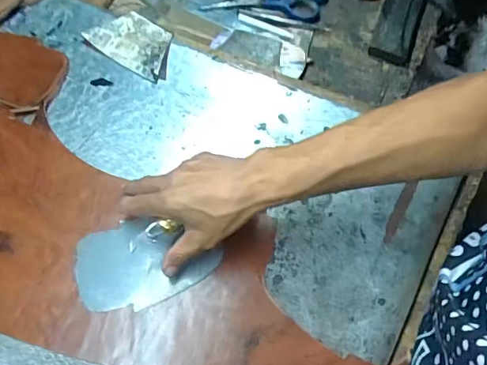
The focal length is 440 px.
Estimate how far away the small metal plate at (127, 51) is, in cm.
57.4
